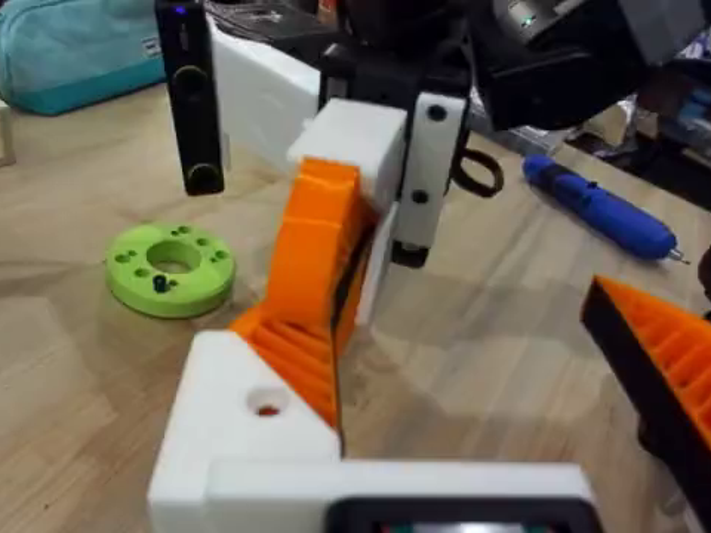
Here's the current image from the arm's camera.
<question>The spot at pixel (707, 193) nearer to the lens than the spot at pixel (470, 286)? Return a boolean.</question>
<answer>false</answer>
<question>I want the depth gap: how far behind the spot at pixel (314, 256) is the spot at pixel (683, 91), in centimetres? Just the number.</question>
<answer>147.6</answer>
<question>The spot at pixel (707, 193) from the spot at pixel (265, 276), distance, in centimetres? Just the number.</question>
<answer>159.5</answer>
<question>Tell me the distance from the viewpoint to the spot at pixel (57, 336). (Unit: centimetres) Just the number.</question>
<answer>32.4</answer>
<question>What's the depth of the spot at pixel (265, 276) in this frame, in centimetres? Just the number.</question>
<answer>42.6</answer>
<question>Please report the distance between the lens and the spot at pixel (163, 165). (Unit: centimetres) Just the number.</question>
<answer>50.8</answer>
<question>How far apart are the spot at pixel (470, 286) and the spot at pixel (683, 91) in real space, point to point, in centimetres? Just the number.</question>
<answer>151.8</answer>
